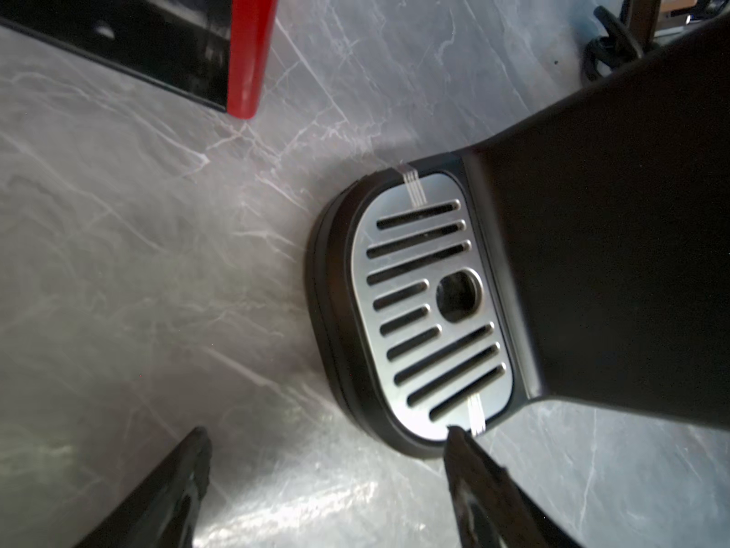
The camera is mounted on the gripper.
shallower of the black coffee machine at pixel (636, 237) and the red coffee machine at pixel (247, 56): red coffee machine
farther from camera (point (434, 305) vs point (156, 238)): point (434, 305)
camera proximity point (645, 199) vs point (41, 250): point (41, 250)
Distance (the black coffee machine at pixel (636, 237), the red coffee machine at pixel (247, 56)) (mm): 147
